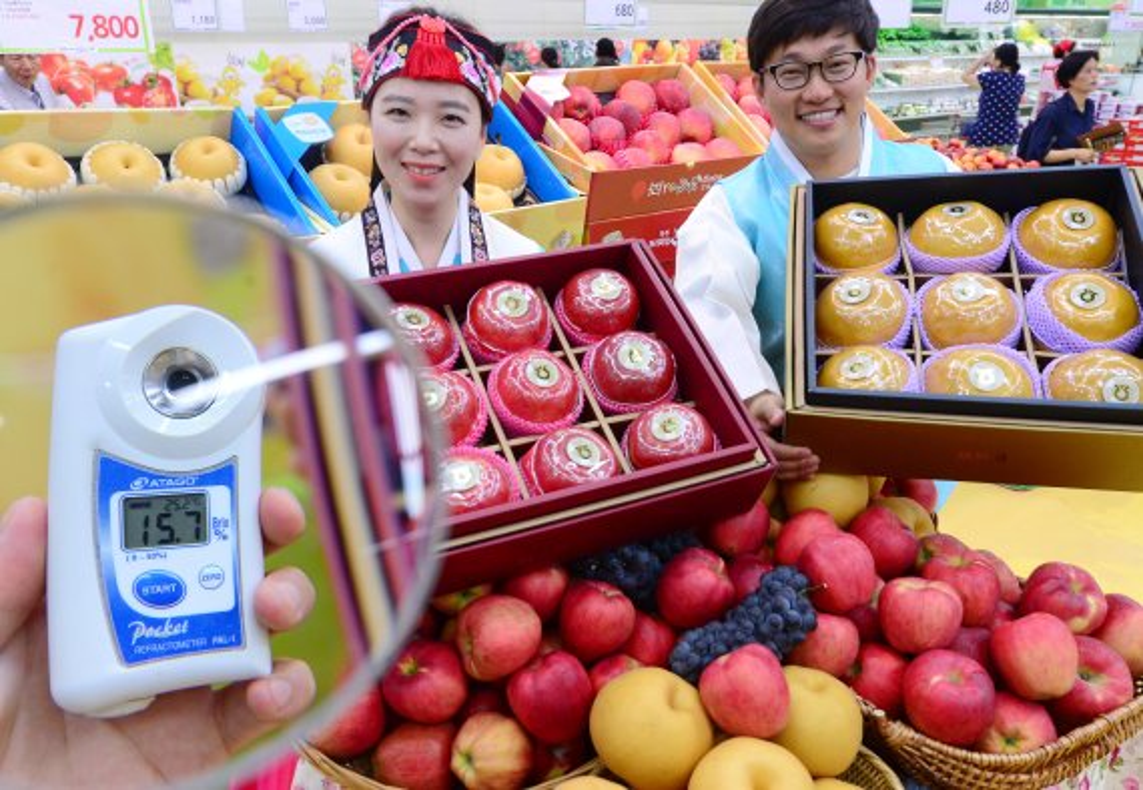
[INFO] depth reading for the bunch of grapes at pixel (750,624) (cm): 115.5
[INFO] greater camera distance (the man's eyeglasses, the point at (217,556)): man's eyeglasses
[INFO] more distant of the cardboard fruit box at pixel (630,488) / the point at (233,592): cardboard fruit box at pixel (630,488)
[INFO] camera-to-yellow pear at pixel (821,720) distance (cm): 109.3
